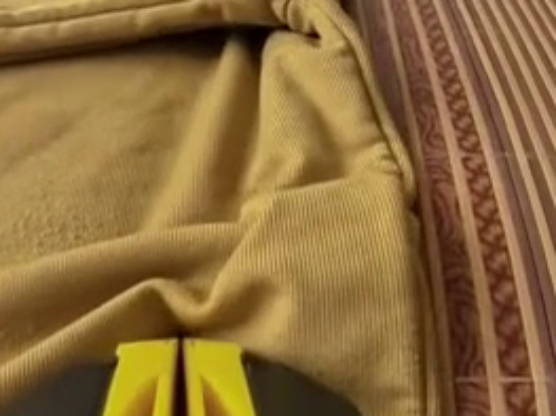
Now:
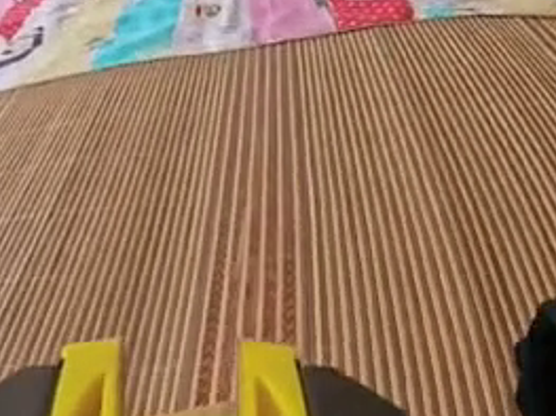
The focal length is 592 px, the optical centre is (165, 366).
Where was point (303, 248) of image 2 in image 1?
out of view
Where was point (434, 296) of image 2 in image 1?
out of view
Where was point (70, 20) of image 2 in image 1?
out of view
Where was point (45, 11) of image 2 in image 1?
out of view
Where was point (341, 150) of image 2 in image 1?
out of view
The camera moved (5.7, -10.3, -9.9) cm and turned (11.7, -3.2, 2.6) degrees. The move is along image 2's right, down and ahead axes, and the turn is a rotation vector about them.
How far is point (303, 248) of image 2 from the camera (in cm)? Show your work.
Match in image 1: out of view, so can't triangulate
Depth ≈ 41.8 cm
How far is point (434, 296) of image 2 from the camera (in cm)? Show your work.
Match in image 1: out of view, so can't triangulate
Depth ≈ 35.2 cm
